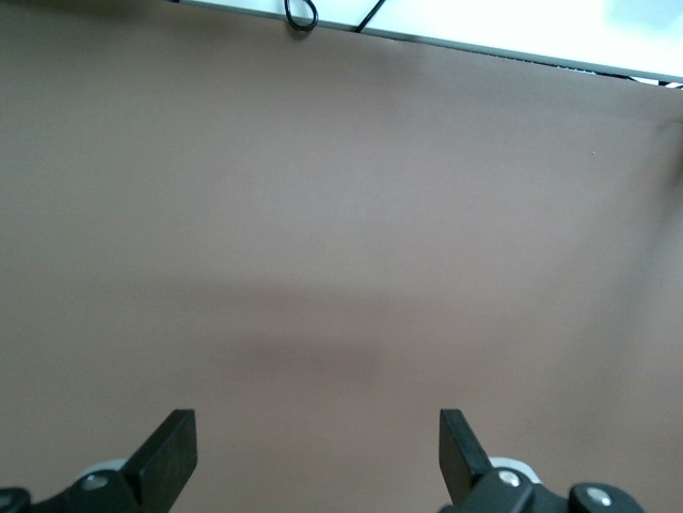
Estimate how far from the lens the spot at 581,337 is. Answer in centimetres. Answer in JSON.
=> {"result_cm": 56.6}
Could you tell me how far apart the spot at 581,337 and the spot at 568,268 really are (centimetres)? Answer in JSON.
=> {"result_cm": 9.7}
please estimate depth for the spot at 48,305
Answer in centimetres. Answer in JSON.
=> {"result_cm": 51.4}
